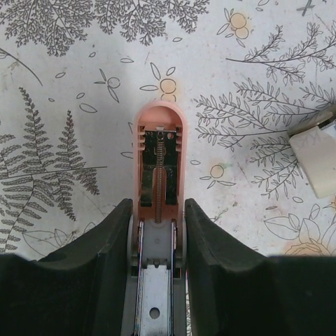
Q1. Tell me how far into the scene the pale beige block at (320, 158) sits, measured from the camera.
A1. 107 mm

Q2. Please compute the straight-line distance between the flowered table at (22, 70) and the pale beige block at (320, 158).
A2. 153 mm

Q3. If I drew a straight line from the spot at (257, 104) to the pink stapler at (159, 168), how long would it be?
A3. 89 mm

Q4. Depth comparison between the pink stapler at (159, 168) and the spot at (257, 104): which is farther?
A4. The spot at (257, 104)

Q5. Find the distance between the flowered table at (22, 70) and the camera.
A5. 147 mm

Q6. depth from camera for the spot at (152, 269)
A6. 114 mm

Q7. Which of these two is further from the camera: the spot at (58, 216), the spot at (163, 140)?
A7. The spot at (58, 216)

